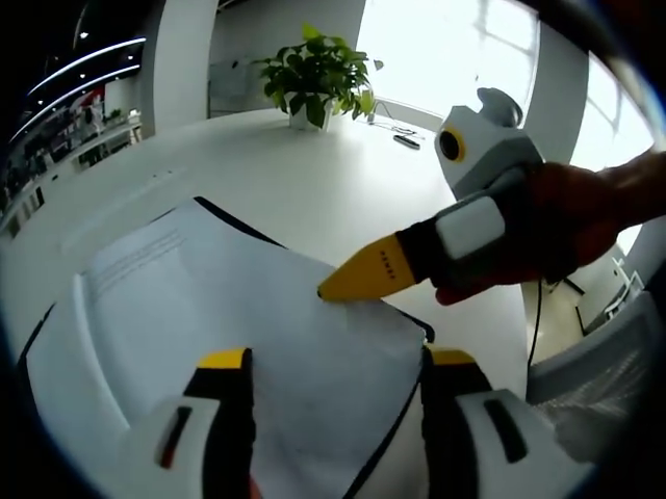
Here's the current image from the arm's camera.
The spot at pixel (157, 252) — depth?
About 0.162 m
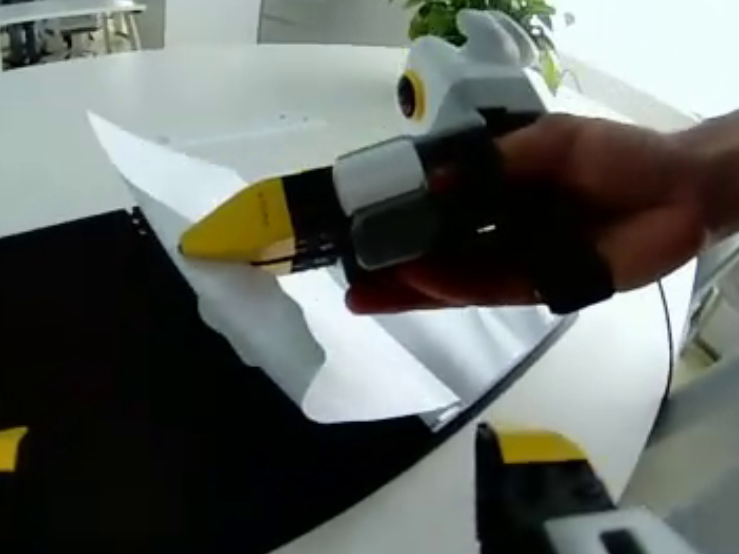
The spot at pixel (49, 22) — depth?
About 2.693 m
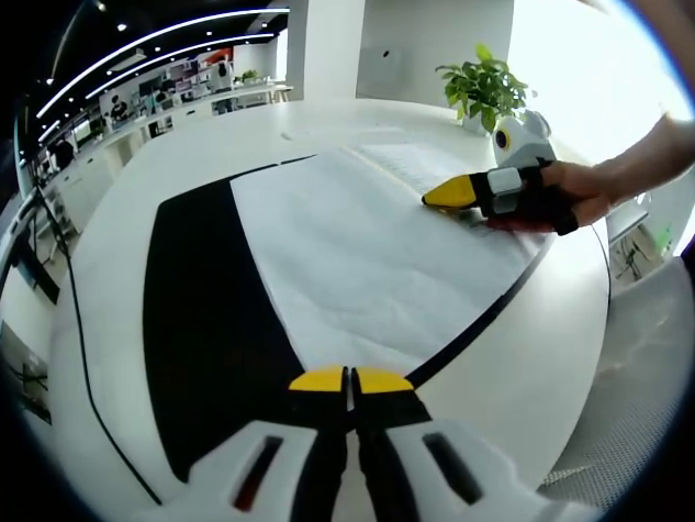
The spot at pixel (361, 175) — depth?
About 0.272 m
